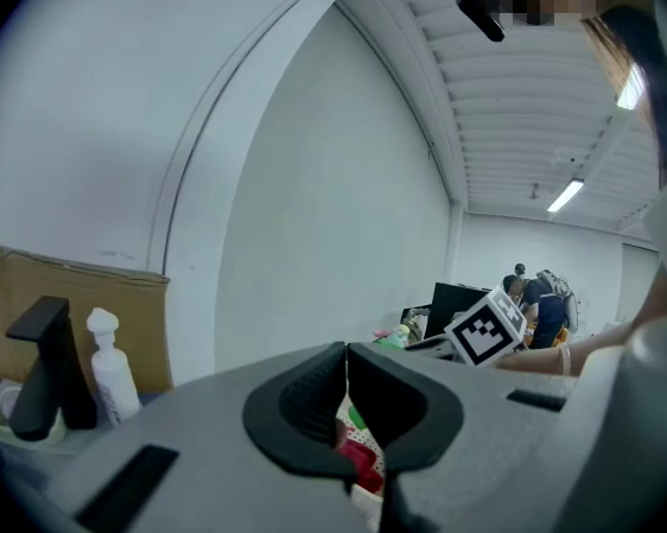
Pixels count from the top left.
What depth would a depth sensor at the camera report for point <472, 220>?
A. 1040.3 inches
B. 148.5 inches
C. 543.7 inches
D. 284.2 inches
B
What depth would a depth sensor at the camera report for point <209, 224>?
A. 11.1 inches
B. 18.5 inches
A
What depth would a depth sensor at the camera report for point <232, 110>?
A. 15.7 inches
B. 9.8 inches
B
